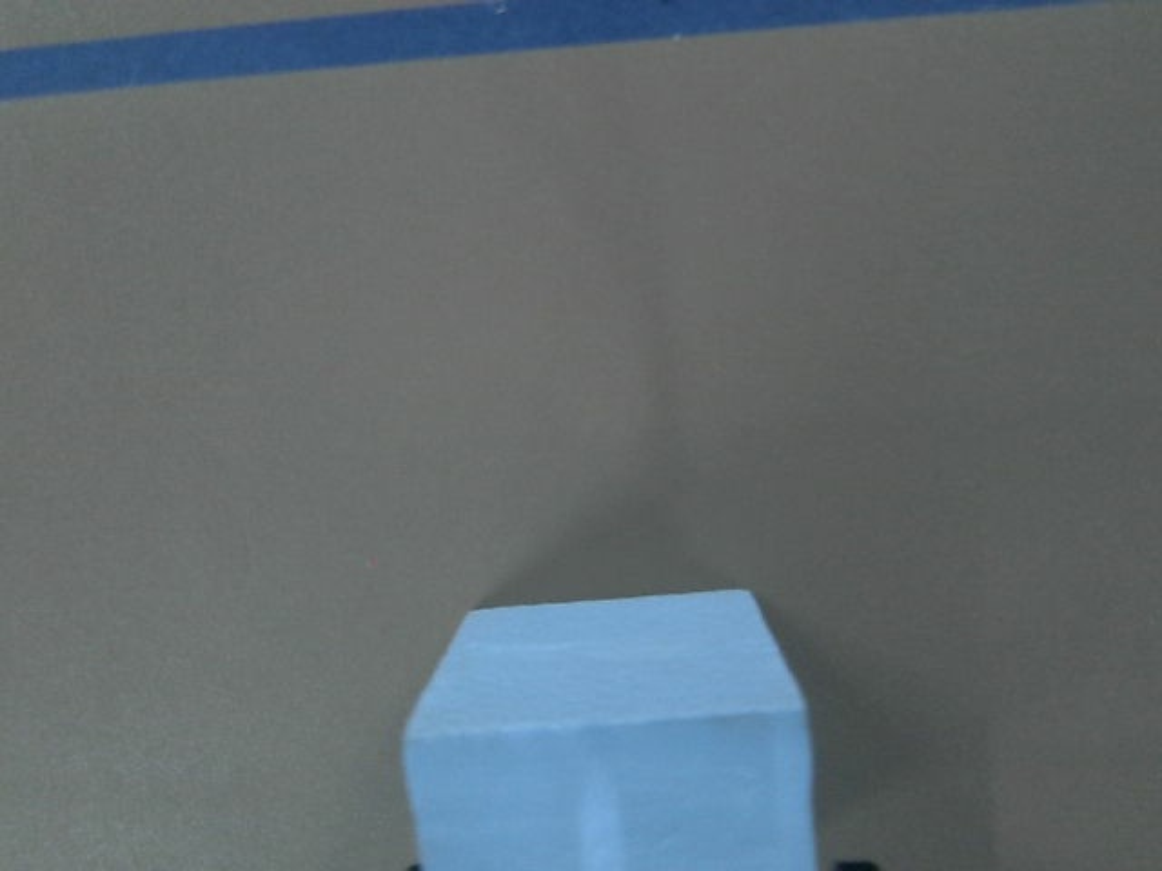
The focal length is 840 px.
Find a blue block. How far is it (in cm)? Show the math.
Pixel: (620, 733)
Endpoints: (407, 731), (808, 731)
Apparent size = 808 − 407 = 401 px
True size ≈ 5.8 cm
Distance = focal length × true size / apparent size = 840 × 5.8 / 401 = 12.1 cm
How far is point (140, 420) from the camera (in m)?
0.182
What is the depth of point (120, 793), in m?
0.193
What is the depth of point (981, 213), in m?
0.166
